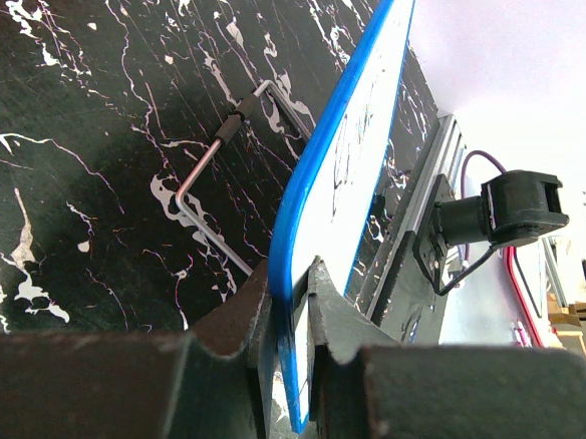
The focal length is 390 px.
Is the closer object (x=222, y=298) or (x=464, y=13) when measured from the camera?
(x=222, y=298)

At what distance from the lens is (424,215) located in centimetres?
52.1

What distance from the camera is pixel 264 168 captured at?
0.306 m

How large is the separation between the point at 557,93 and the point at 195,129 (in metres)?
0.679

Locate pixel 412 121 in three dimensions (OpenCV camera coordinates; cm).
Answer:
(17.9, -14.6, 58.4)

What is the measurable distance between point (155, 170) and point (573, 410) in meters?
0.229

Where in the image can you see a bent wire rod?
(199, 166)

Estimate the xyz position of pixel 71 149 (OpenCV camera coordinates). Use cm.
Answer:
(-11.1, -3.5, 19.6)

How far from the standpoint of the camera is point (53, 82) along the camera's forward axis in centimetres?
19.5

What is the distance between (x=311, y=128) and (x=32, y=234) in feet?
0.838

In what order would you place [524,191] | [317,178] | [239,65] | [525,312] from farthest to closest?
[525,312]
[524,191]
[239,65]
[317,178]

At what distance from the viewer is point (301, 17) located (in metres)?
0.396

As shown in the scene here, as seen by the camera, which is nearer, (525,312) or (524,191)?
(524,191)

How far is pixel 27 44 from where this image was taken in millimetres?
189

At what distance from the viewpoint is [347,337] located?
0.079m

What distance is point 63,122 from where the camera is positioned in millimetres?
195

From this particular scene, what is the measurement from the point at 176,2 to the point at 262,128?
10.6 centimetres

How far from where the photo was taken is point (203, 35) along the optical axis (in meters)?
0.283
